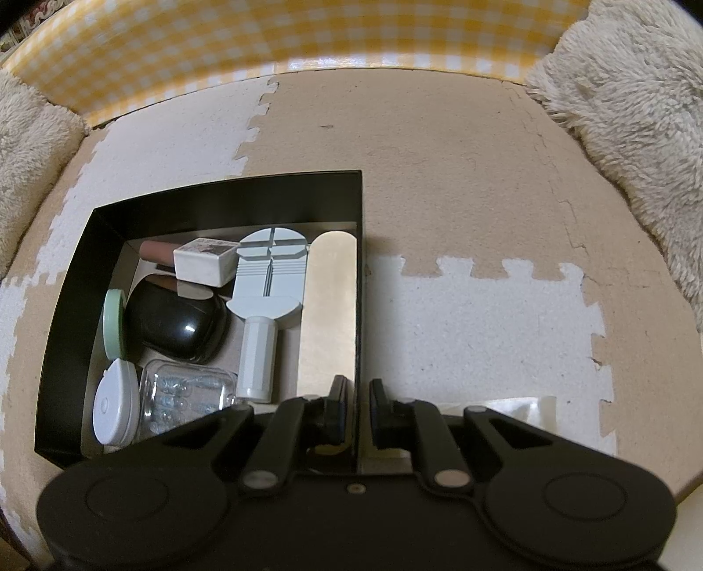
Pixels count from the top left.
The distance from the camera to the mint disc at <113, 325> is 0.169 metres.
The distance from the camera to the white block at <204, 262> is 0.192 metres.
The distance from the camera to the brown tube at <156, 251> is 0.205 metres.
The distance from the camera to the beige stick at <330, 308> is 0.191 metres.
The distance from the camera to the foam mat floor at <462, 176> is 0.250 metres.
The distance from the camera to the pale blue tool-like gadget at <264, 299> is 0.193 metres.
